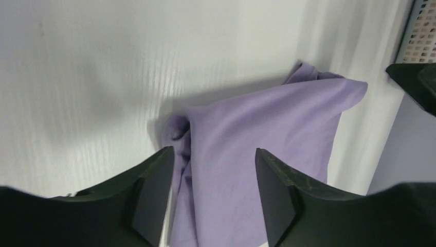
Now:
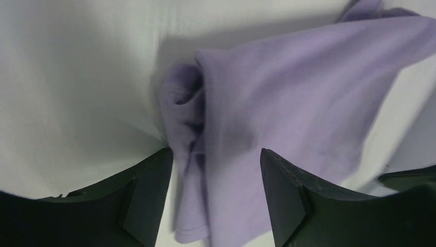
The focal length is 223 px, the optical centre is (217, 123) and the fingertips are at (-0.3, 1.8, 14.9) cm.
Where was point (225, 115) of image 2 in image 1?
[203, 149]
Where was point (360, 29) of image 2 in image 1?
[297, 88]
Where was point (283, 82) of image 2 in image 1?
[243, 125]
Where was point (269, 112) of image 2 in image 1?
[238, 145]
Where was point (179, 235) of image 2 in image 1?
[173, 246]
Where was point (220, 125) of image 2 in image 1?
[200, 157]
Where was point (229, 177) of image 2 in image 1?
[211, 196]
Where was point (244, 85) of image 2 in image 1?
[216, 128]
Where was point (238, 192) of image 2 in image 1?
[220, 209]
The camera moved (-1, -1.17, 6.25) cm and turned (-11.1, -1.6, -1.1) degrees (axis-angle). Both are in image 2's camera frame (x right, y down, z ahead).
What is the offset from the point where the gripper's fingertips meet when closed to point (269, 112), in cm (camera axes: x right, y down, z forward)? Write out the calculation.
Match in image 1: (238, 145)
Lens distortion: small
Without the rotation = (238, 145) rotated by (11.1, 1.6, 1.1) degrees = (244, 102)
Shift in x = 244 - 269 = -25 px
Pixels from centre = 244 - 217 = 27 px
Depth = (focal length * move right - pixels from centre * move ahead) / shift = (223 * (-1) - 27 * 6.25) / (-25) = (-223 - 168.75) / (-25) = -391.75 / (-25) = 15.7 cm
Right of the camera = (x - centre x) * depth / focal length = (269 - 217) * 15.7 / 223 = 3.7 cm
Down from the camera = (y - centre y) * depth / focal length = (112 - 123) * 15.7 / 223 = -0.8 cm
From the fingertips = (right, down, depth) - fingertips = (3.7, -0.8, 15.7) - (-0.3, 1.8, 14.9) = (4.0, -2.6, 0.8) cm
Between the fingers? no
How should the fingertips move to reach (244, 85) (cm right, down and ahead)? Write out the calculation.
Match in image 1: (216, 128)
Lens distortion: small, but the shift is too small to rely on once the turn is undone
Depth by eye ~ 14.2 cm
Right of the camera = (x - centre x) * depth / focal length = (244 - 217) * 14.2 / 223 = 1.7 cm
Down from the camera = (y - centre y) * depth / focal length = (85 - 123) * 14.2 / 223 = -2.4 cm
From the fingertips = (right, down, depth) - fingertips = (1.7, -2.4, 14.2) - (-0.3, 1.8, 14.9) = (2.0, -4.2, -0.7) cm
Between the fingers? no
